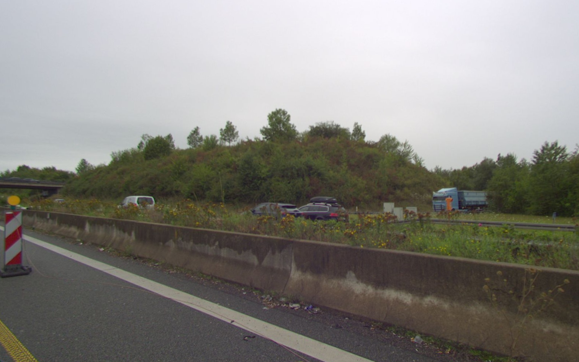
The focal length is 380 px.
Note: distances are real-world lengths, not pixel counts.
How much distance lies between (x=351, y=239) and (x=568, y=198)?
3988 centimetres

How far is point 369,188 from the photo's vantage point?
62.0 metres

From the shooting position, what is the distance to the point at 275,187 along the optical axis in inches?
2321

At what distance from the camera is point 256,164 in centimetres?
6033

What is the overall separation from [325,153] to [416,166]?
705 inches

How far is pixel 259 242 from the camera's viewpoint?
6.01 metres

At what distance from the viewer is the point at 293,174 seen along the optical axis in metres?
59.7

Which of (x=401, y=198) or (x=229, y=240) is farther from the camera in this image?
(x=401, y=198)

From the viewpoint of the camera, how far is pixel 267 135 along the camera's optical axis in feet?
253

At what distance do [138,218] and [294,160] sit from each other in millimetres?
57788

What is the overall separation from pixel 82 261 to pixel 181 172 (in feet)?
210

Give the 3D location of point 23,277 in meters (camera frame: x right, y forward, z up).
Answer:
(-4.91, 7.35, -1.74)

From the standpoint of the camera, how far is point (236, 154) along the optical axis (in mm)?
70842

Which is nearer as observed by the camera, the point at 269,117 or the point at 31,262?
the point at 31,262

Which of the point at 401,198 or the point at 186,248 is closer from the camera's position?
the point at 186,248

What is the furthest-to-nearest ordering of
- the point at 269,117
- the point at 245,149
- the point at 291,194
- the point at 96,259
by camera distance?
the point at 269,117 → the point at 245,149 → the point at 291,194 → the point at 96,259

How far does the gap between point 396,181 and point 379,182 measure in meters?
5.30

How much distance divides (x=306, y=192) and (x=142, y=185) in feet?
120

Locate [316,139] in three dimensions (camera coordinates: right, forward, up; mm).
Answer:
(5473, 77182, 8234)

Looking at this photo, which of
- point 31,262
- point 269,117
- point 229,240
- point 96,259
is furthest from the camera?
point 269,117

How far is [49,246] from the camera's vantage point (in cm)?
1175

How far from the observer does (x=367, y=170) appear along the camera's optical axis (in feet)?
225

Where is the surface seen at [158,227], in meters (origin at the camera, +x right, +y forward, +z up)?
(-2.96, 8.83, -1.03)
